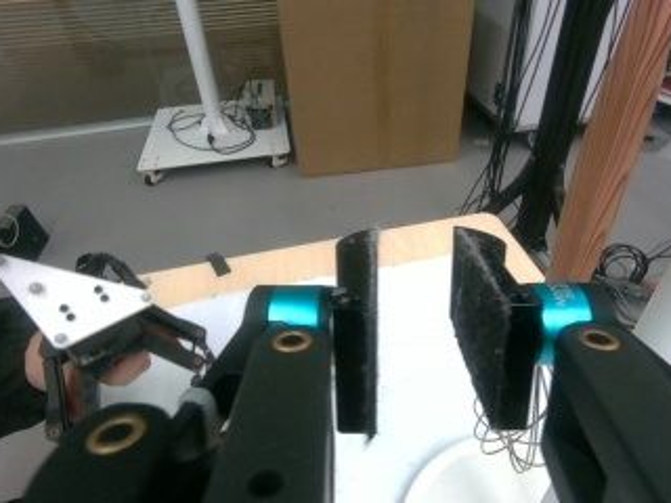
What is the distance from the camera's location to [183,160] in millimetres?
2042

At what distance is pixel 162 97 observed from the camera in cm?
247.3

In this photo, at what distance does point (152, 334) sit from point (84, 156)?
2304 mm

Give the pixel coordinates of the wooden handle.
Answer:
(617, 135)

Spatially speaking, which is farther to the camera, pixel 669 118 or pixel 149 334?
pixel 669 118

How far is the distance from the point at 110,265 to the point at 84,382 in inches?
3.29

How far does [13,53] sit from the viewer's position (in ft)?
7.35

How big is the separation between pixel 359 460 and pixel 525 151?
1972mm

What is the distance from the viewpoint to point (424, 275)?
0.62m

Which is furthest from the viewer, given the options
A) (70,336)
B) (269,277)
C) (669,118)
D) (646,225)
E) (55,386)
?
(669,118)

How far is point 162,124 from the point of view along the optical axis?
234.6 cm

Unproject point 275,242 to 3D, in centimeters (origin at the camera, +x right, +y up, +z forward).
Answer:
(-21.5, 3.5, 170.1)

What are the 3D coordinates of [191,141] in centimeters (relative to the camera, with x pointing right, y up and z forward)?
(-66.4, 51.4, 217.6)

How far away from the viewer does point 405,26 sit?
166.9 cm

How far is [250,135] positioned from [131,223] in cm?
67.5

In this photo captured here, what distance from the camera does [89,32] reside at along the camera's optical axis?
2227 millimetres

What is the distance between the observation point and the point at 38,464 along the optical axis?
117.5 centimetres

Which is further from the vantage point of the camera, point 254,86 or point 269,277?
point 254,86
